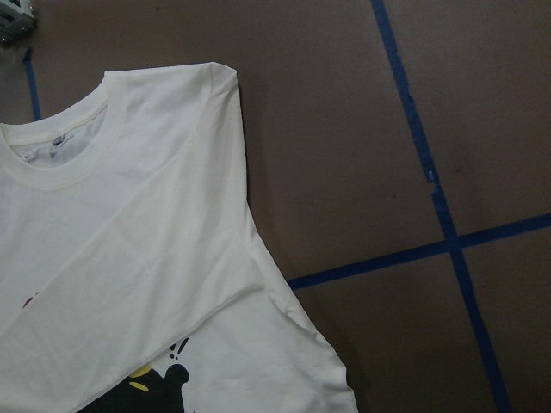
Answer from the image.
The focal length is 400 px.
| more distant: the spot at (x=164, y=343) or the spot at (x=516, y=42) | The spot at (x=164, y=343). |
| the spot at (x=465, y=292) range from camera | 0.323 meters. |
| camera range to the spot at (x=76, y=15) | 0.466 meters. |
